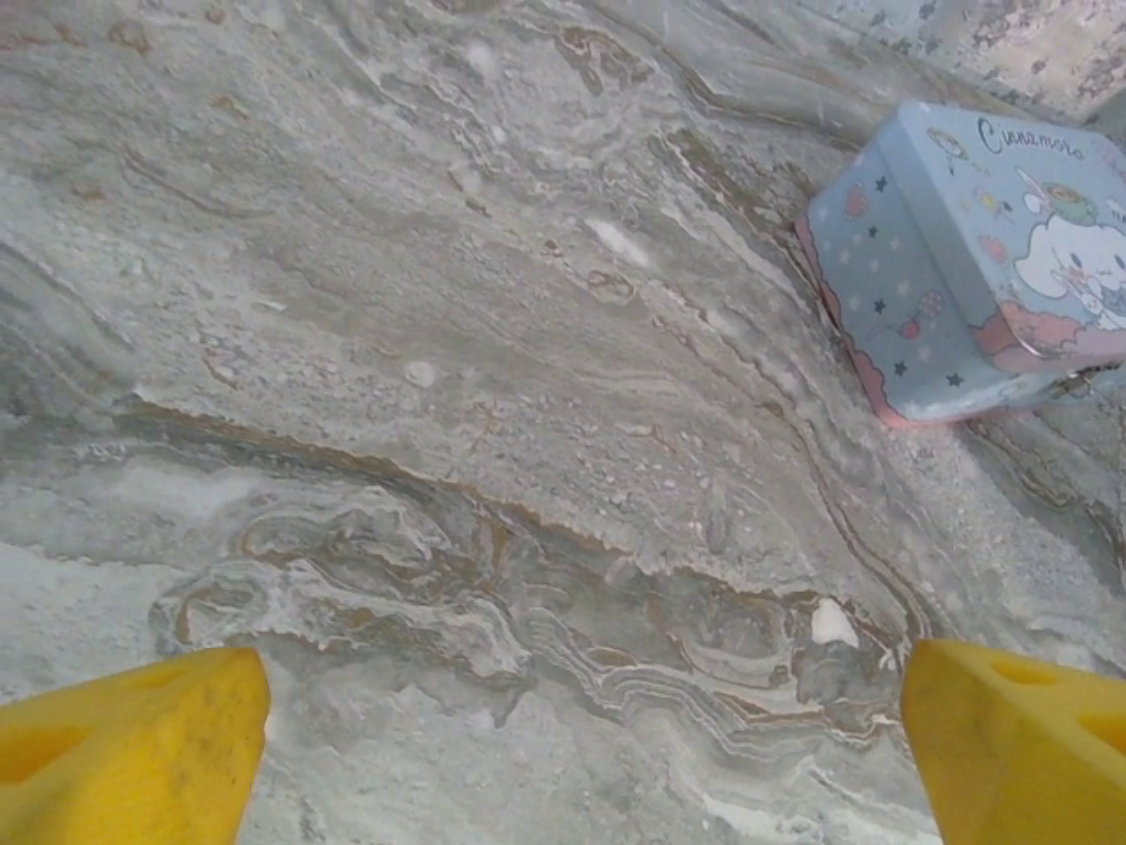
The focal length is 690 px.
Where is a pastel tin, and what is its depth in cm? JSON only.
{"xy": [963, 247], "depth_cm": 27.2}
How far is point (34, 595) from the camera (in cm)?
17.3
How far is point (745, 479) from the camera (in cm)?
27.5
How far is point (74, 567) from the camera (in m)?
0.179
